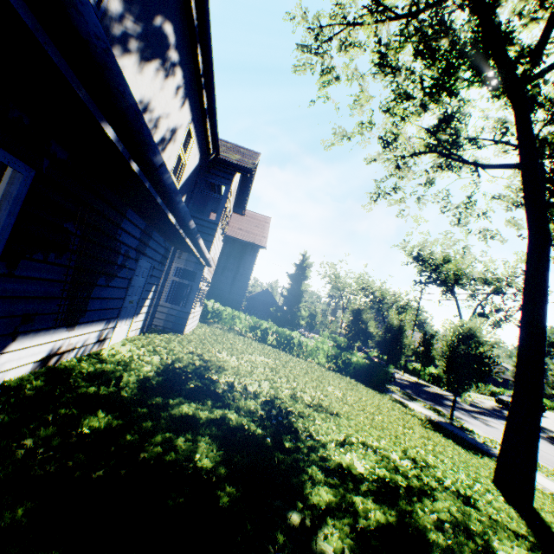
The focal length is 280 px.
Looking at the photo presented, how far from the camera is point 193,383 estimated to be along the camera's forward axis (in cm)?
574

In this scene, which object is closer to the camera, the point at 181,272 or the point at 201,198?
the point at 181,272

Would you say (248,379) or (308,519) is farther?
(248,379)

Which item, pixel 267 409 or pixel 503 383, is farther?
pixel 503 383

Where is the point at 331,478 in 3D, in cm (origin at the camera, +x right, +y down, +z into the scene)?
(79, 289, 398)

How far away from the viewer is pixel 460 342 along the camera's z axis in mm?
16812

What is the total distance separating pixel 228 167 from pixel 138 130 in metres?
9.06

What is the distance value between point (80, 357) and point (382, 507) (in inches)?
212

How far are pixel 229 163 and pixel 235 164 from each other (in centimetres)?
19

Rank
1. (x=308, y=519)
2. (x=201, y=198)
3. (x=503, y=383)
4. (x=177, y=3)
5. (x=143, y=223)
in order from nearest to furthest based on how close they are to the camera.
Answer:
(x=308, y=519) < (x=177, y=3) < (x=143, y=223) < (x=201, y=198) < (x=503, y=383)

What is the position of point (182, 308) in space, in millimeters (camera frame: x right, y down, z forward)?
(-3491, 1164, 10203)

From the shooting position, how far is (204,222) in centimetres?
1055

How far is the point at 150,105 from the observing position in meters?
4.97

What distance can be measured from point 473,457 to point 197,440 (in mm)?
11254

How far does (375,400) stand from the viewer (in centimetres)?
1405

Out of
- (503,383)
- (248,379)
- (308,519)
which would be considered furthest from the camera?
(503,383)

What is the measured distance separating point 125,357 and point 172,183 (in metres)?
4.36

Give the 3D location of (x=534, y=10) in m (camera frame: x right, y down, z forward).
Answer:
(7.68, -7.94, 8.26)

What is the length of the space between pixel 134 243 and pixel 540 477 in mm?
16381

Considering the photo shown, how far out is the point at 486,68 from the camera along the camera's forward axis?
9172 mm

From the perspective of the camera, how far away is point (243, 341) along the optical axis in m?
16.0

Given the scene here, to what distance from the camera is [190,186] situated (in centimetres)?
927

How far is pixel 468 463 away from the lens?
8.77 meters
